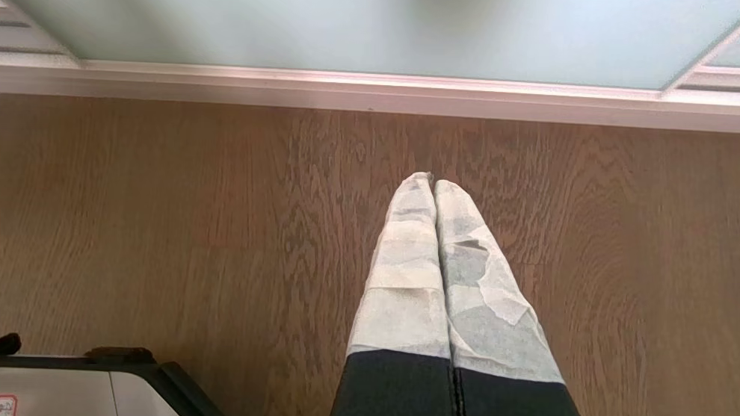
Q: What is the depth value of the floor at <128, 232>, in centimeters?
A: 69.8cm
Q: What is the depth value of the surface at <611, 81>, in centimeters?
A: 63.0cm
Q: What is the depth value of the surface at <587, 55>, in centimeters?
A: 58.1cm
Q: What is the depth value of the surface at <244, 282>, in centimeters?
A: 67.6cm
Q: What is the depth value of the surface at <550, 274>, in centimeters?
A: 66.1cm
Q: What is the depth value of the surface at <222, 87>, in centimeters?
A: 70.2cm
